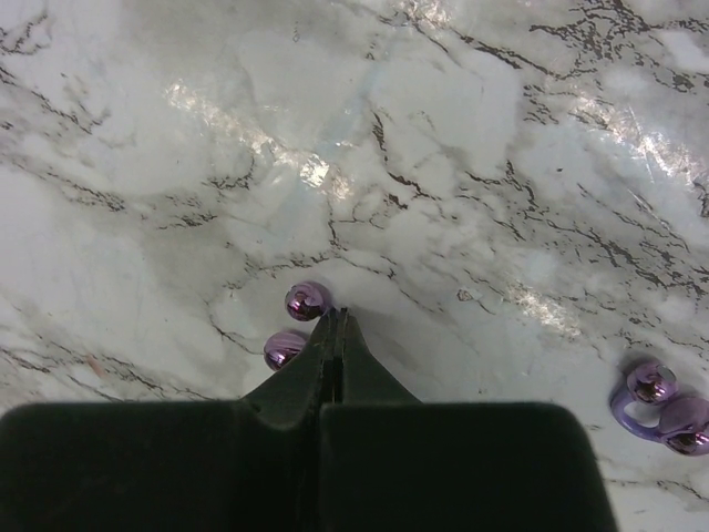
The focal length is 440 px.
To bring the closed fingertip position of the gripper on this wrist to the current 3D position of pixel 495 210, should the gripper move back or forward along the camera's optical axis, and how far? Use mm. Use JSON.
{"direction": "back", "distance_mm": 22}

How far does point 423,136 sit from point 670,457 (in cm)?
13.7

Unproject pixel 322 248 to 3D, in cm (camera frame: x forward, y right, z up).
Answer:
(14.4, -1.1, 0.6)

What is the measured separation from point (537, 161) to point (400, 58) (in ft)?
0.154

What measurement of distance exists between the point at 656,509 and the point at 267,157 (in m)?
0.184

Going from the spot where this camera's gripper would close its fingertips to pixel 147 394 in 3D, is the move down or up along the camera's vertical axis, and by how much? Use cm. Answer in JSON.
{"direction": "down", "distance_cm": 3.6}

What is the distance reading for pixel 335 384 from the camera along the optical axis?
9.1cm

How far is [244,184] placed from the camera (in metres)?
0.141

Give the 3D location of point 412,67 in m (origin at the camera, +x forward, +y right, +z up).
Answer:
(0.117, 0.015, 0.054)

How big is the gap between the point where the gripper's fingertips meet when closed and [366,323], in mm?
9

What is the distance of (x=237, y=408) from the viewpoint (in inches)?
1.46

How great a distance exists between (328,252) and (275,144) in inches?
1.49

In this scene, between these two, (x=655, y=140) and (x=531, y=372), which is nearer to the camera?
(x=655, y=140)

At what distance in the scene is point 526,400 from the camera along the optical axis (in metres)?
0.155

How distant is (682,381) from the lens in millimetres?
135

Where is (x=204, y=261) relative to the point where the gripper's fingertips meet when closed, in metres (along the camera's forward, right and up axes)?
(0.007, -0.049, 0.022)

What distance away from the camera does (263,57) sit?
12.4 cm

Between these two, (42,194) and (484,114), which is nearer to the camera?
(484,114)

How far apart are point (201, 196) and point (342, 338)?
70 millimetres

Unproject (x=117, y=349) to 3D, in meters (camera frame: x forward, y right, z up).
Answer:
(0.183, -0.102, -0.034)

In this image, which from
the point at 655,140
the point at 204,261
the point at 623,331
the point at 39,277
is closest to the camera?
the point at 655,140

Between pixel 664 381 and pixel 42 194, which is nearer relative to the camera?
pixel 664 381

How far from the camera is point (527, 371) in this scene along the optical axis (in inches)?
5.74

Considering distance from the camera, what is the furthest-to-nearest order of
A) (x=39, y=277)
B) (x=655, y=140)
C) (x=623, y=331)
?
1. (x=39, y=277)
2. (x=623, y=331)
3. (x=655, y=140)

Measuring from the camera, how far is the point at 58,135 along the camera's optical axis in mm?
149

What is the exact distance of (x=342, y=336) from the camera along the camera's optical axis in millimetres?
123

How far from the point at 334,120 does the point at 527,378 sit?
0.105 meters
